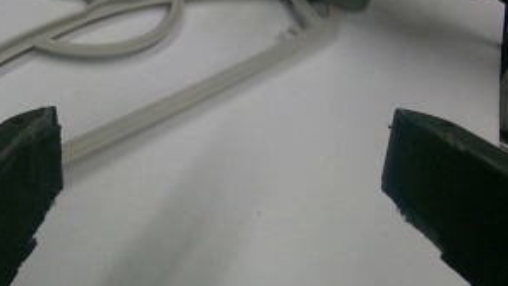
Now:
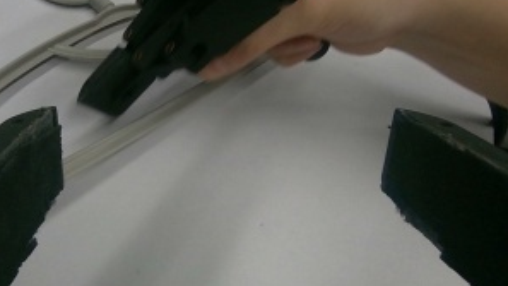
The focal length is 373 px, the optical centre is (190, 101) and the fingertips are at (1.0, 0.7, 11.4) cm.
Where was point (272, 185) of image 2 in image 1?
[272, 177]
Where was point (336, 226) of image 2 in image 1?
[336, 220]
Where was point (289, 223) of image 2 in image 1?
[289, 215]
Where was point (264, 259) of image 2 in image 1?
[263, 252]
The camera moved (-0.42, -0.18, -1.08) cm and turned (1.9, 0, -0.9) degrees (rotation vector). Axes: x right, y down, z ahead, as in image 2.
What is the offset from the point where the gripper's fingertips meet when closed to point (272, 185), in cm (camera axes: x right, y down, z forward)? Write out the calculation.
In image 1: (272, 177)
Lens distortion: small
With the camera's turn undone = (272, 177) rotated by (-1.9, 0, 0.9) degrees = (271, 191)
Disparity in y = 191 - 185 = 6 px, too small to triangulate
Depth ≈ 22.9 cm
Right of the camera = (x - centre x) * depth / focal length = (272 - 190) * 22.9 / 373 = 5.0 cm
Down from the camera = (y - centre y) * depth / focal length = (185 - 101) * 22.9 / 373 = 5.2 cm
From the fingertips = (right, down, depth) - fingertips = (5.0, 5.2, 22.9) - (1.0, 0.7, 11.4) = (4.0, 4.5, 11.5) cm
Is that point where the fingertips would close? no
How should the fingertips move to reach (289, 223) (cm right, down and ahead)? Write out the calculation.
In image 1: (289, 215)
Lens distortion: small
With the camera's turn undone = (289, 215) rotated by (-1.9, 0, 0.9) degrees = (288, 230)
Disparity in y = 230 - 223 = 7 px, too small to triangulate
Depth ≈ 21.5 cm
Right of the camera = (x - centre x) * depth / focal length = (289 - 190) * 21.5 / 373 = 5.7 cm
Down from the camera = (y - centre y) * depth / focal length = (223 - 101) * 21.5 / 373 = 7.0 cm
From the fingertips = (right, down, depth) - fingertips = (5.7, 7.0, 21.5) - (1.0, 0.7, 11.4) = (4.7, 6.3, 10.1) cm
Is that point where the fingertips would close? no
